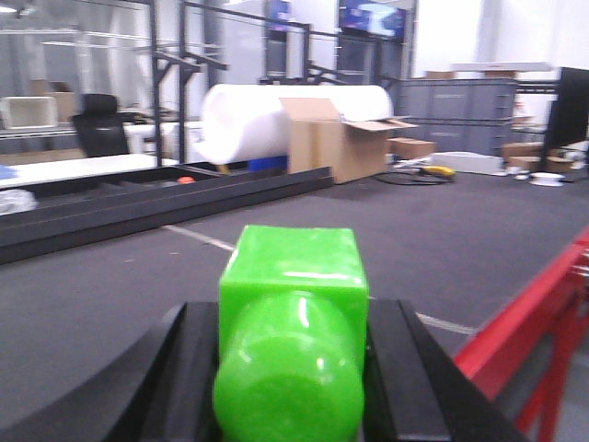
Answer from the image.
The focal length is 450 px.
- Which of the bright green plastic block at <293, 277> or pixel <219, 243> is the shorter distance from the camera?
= bright green plastic block at <293, 277>
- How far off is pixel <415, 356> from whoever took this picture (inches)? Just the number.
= 3.8
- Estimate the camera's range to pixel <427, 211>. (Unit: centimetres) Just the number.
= 144.6
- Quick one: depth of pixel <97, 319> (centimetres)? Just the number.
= 77.5
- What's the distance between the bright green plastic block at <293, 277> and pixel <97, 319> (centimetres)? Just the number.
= 76.6
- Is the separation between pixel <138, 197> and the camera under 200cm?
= yes
